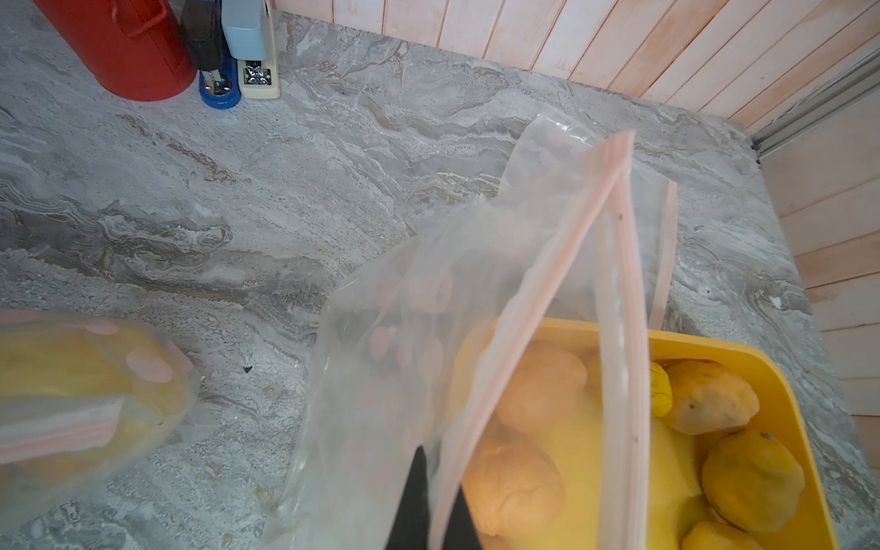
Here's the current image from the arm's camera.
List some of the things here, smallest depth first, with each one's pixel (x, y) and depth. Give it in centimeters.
1. yellow round fruit: [750, 477], 27.2 cm
2. yellow round fruit: [662, 401], 27.9 cm
3. yellow round fruit: [706, 397], 29.2 cm

